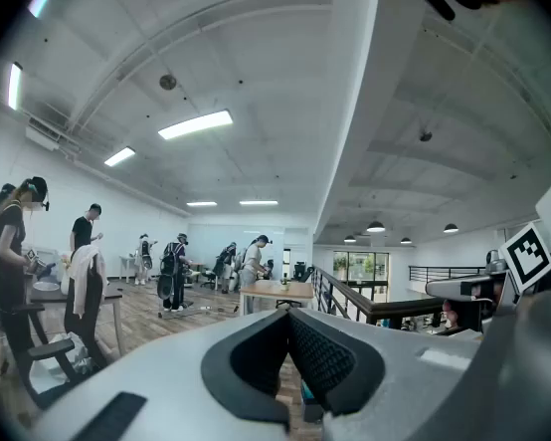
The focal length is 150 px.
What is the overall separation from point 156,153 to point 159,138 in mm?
767

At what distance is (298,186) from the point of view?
16.100 ft

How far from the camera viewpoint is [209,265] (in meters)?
5.434

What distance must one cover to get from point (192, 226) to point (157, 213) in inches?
61.24

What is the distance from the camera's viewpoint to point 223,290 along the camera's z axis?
4.430m

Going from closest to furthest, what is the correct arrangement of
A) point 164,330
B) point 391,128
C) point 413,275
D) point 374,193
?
point 164,330 < point 391,128 < point 374,193 < point 413,275

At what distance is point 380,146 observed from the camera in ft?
8.825

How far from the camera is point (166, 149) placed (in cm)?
346.9

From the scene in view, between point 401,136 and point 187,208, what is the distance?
24.742ft

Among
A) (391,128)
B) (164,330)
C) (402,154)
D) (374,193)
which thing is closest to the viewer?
(164,330)

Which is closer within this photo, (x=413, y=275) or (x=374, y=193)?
(x=374, y=193)

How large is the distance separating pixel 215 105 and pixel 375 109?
2726mm

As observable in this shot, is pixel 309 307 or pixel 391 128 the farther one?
pixel 391 128

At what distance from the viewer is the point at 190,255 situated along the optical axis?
5716mm

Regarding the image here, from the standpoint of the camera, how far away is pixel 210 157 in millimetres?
3923

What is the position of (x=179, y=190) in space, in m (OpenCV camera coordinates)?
(-4.024, -1.290, 5.799)

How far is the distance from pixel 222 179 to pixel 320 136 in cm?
351.8

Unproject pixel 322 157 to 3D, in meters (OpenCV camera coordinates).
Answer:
(1.150, -1.579, 3.509)

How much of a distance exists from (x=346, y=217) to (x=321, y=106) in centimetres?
485.8

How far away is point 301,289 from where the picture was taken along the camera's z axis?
6.987 feet

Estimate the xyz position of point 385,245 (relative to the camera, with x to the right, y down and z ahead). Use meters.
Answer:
(5.053, 1.091, 5.834)

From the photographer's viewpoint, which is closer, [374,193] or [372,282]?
[374,193]

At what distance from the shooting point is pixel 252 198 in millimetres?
6118
